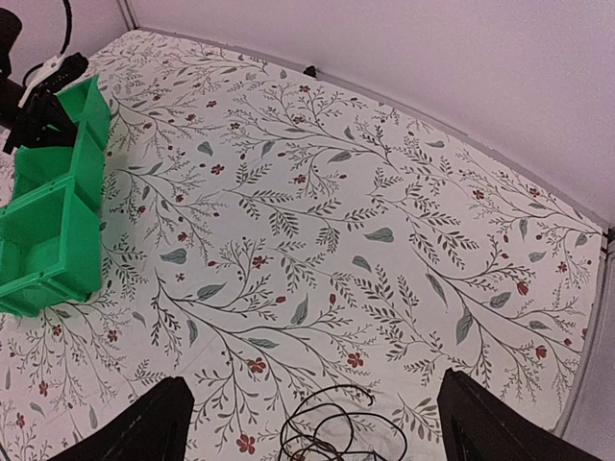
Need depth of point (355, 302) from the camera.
30.9 cm
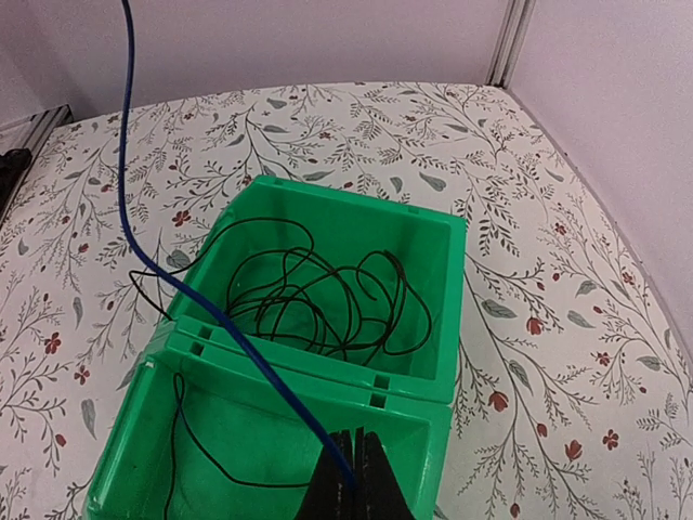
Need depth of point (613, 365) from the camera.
25.1 cm
